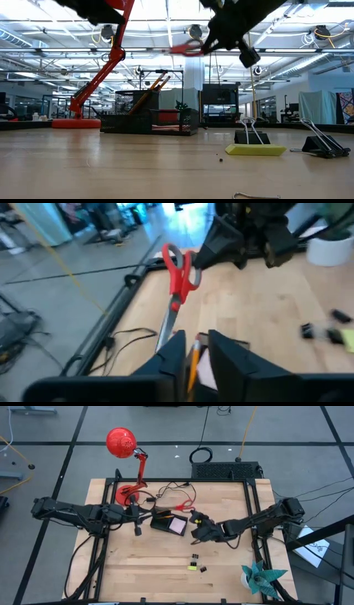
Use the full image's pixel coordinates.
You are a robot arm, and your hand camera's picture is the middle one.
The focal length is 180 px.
* **the spot at pixel (225, 354) depth from viewpoint:** 7.3 centimetres
* **camera proximity the scissors @ (178, 285) vs the spot at pixel (69, 227):** the scissors @ (178, 285)
* **further back: the spot at pixel (20, 252) or the spot at pixel (167, 300):** the spot at pixel (20, 252)
* **the spot at pixel (290, 246) depth from viewpoint:** 24.1 centimetres
* **depth reading for the spot at pixel (57, 392):** 3.5 centimetres
